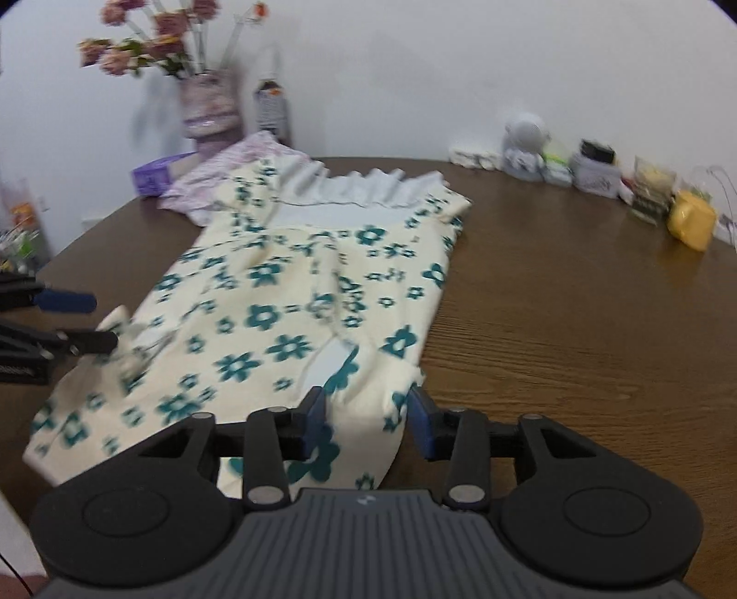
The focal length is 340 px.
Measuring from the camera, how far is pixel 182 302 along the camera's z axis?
11.48 inches

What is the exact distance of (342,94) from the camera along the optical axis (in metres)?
0.63

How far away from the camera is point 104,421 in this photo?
0.610 ft

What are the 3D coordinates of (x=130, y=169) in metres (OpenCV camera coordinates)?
(-0.766, -0.467, 0.851)

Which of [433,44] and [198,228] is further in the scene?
[433,44]

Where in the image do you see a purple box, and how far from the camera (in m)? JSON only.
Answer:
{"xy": [155, 178], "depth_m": 0.570}

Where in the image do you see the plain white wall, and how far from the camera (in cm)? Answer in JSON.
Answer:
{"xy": [461, 60], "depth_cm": 52.7}

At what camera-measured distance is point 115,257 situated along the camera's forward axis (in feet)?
1.37

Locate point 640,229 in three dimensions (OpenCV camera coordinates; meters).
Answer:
(0.450, -0.142, 0.434)

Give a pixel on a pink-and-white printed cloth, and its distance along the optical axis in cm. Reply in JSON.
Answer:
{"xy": [201, 183], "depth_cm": 49.4}

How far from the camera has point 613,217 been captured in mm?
465

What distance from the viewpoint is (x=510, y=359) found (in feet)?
0.82

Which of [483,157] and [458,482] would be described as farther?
[483,157]

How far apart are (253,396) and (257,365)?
0.03 metres

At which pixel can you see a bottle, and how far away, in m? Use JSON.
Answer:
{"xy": [272, 108], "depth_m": 0.614}

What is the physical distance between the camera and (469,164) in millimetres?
624

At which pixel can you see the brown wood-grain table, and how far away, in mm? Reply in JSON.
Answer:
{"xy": [576, 350], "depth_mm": 250}

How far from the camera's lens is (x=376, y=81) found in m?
0.59

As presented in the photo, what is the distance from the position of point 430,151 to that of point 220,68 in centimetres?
54.3

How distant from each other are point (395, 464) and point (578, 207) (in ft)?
1.73

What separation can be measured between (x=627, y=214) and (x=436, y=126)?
0.42 m

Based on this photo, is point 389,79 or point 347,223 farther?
point 389,79
